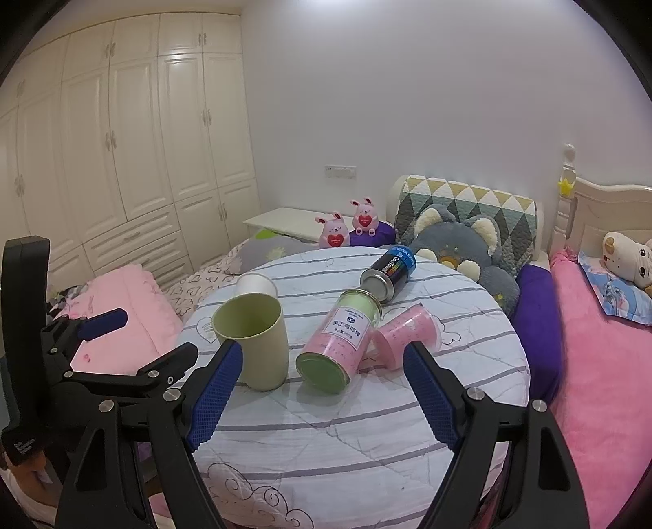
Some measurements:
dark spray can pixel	x=389, y=273
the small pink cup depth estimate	27.7 centimetres
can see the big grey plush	yes
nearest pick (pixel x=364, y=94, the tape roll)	not in frame
